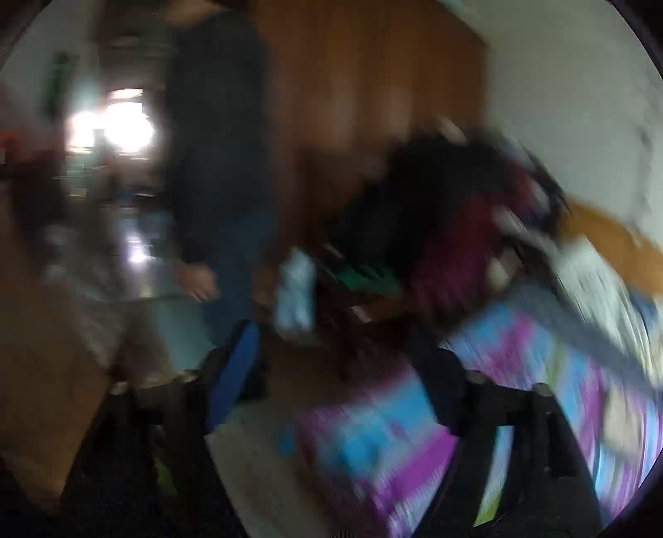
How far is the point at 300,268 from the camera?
3.478 ft

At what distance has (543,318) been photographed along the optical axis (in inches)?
34.06

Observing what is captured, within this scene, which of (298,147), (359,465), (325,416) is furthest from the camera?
(298,147)

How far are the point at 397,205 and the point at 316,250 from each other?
17.03 inches

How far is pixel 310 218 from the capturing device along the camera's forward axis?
116.4cm

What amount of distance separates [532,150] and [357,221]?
1.57 m

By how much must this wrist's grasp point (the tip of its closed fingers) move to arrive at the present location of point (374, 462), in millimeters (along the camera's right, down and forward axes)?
(84, 324, 223)

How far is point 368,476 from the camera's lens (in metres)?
0.33

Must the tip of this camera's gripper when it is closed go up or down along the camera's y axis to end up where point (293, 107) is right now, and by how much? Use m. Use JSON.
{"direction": "up", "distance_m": 0.683}

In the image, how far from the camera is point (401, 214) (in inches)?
39.12

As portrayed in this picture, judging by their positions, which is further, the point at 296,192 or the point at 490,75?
the point at 490,75

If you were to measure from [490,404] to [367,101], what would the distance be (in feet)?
4.27

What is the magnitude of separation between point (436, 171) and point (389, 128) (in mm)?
435

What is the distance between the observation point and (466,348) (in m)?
0.68

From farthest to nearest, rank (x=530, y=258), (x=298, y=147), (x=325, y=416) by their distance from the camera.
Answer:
1. (x=530, y=258)
2. (x=298, y=147)
3. (x=325, y=416)

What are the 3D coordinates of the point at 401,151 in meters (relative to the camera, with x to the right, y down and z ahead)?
(0.340, -0.533, 1.076)

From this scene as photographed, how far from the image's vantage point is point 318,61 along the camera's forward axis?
32.81 inches

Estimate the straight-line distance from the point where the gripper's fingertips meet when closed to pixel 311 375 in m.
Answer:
1.06

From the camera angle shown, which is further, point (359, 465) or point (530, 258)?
point (530, 258)

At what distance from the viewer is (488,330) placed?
770 millimetres

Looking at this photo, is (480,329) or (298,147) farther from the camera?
(298,147)

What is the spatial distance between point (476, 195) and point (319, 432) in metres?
1.15

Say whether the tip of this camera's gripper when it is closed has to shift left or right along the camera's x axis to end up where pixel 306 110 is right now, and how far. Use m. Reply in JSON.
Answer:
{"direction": "left", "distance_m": 0.093}

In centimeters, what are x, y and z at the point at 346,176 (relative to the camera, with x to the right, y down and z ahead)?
(8.4, -42.3, 116.6)

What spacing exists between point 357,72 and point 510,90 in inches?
56.62

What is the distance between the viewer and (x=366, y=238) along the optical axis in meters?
1.10

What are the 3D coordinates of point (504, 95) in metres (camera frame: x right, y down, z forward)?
(1.413, -1.363, 1.320)
